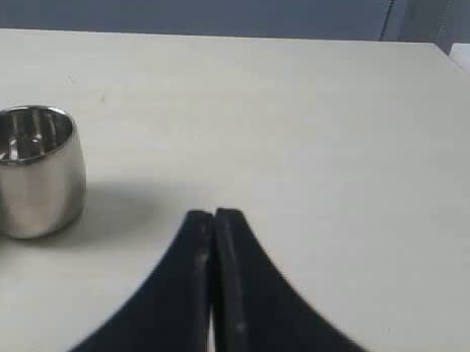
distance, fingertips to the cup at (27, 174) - 9.1 inches
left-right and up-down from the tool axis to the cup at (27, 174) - left: 4.6 inches, then down: 3.0 inches
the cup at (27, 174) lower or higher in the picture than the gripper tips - higher
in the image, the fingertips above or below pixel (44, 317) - above
